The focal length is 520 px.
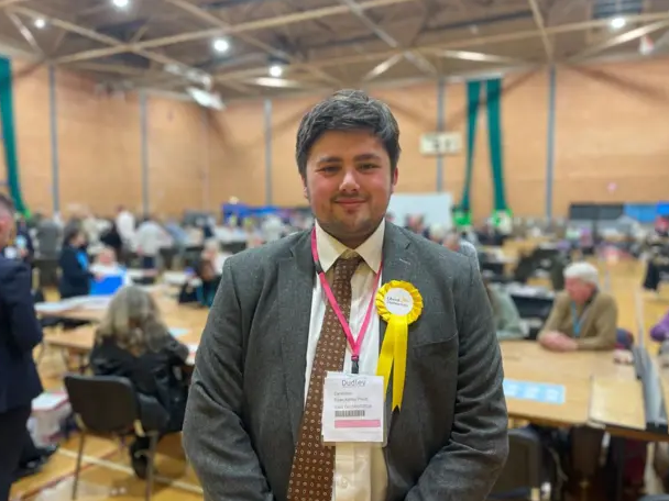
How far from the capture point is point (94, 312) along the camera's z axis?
415cm

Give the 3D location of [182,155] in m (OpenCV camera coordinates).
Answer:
(-4.67, -2.92, 15.92)

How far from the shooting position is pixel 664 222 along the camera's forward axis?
1047 centimetres

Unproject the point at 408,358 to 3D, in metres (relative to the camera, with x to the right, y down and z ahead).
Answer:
(0.15, 0.21, 1.03)

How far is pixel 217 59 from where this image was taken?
13.2 meters

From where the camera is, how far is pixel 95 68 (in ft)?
42.1

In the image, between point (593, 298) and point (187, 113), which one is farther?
point (187, 113)

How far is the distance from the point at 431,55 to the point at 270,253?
12.8 meters

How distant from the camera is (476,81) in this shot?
1379cm

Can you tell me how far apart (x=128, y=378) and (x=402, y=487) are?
221 cm

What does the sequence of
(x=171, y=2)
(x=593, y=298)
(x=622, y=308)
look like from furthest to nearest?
1. (x=171, y=2)
2. (x=622, y=308)
3. (x=593, y=298)

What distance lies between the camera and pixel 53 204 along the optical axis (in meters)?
12.2

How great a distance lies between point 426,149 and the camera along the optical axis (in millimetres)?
14450

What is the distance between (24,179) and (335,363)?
12787mm

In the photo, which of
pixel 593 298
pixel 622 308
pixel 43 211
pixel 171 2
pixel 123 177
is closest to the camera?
pixel 593 298

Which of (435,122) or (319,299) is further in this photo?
(435,122)

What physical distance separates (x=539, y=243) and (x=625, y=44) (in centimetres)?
555

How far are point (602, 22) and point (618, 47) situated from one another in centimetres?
330

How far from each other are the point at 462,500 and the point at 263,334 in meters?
0.51

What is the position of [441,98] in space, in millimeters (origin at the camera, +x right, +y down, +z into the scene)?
(2923, -4154, 14227)

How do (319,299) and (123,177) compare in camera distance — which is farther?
(123,177)

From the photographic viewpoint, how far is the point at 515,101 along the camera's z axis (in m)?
13.5

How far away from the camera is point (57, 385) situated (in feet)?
14.5
